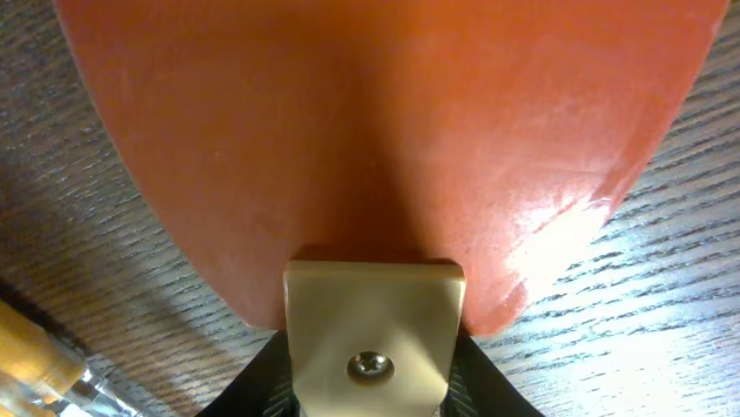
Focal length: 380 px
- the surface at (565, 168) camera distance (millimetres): 78
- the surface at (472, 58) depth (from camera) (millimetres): 70
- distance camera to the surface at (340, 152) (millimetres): 77
